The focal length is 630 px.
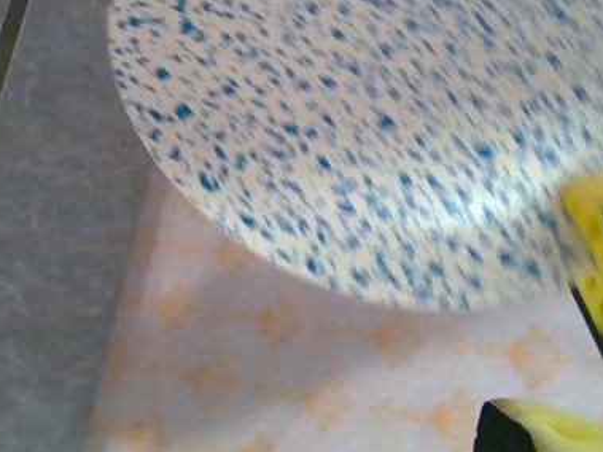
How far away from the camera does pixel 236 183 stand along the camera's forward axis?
23.8 cm

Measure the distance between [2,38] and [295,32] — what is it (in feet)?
0.966

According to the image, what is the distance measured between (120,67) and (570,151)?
191 mm

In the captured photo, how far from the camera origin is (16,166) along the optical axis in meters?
0.478

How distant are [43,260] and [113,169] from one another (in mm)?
135

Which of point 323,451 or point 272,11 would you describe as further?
point 323,451

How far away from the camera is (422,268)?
9.48 inches

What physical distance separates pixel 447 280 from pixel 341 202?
0.160 feet

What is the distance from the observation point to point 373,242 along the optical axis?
0.794ft

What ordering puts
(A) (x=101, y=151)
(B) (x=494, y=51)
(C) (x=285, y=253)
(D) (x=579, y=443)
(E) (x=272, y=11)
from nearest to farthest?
(D) (x=579, y=443) → (C) (x=285, y=253) → (E) (x=272, y=11) → (B) (x=494, y=51) → (A) (x=101, y=151)

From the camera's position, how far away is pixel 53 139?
521 mm

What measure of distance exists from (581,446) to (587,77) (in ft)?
0.832

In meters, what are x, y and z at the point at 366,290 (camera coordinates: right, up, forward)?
(0.023, -0.023, 0.230)

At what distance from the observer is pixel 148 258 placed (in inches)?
28.81

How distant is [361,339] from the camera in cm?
64.8

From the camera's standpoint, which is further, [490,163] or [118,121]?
[118,121]

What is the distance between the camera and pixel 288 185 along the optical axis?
24.4 cm

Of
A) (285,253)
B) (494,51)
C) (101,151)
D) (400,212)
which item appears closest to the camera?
(285,253)

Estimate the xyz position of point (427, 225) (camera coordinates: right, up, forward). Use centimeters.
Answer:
(4.8, 0.1, 25.1)

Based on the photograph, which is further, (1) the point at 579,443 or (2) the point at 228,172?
(2) the point at 228,172

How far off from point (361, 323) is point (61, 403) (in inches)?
11.96

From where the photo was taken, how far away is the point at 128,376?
27.16 inches

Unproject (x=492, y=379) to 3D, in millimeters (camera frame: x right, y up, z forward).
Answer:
(175, -142, 611)
